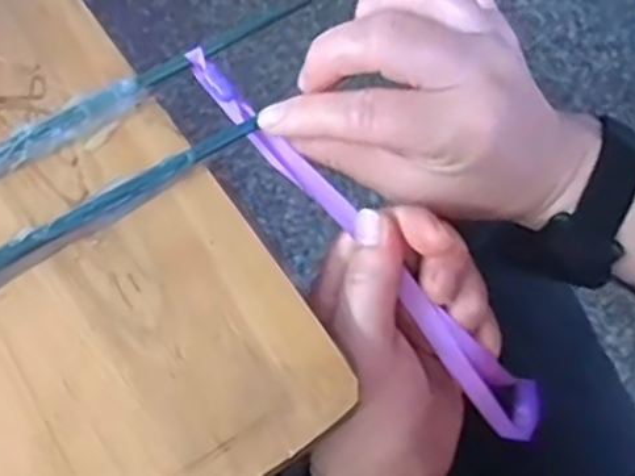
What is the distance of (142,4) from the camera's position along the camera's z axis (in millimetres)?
1259

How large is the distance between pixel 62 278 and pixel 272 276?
0.266 feet

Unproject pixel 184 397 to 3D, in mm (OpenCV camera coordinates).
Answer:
(-48, 58, 291)

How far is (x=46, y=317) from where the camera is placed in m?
0.299

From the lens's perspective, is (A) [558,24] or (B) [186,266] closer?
(B) [186,266]

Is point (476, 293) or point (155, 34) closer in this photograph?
point (476, 293)

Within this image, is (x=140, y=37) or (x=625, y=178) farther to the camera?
(x=140, y=37)

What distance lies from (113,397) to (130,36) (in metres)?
1.051

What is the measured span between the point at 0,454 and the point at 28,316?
0.051 meters

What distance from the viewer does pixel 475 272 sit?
0.343 meters

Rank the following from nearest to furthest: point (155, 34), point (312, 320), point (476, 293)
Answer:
point (312, 320), point (476, 293), point (155, 34)

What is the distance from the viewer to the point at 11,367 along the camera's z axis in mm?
290

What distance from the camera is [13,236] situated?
312 mm

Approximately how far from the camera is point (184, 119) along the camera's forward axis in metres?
1.181

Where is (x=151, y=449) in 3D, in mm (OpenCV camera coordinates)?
(-59, 75, 283)

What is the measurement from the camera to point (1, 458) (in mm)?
277

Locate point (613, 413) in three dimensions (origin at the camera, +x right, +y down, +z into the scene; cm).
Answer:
(19.4, 11.5, 53.3)

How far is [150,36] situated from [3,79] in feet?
3.066

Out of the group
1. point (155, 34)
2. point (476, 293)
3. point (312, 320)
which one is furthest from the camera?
point (155, 34)

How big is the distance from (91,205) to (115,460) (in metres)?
0.100

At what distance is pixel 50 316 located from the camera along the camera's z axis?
300mm

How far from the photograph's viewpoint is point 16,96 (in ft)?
1.116

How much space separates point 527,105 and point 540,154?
23 mm
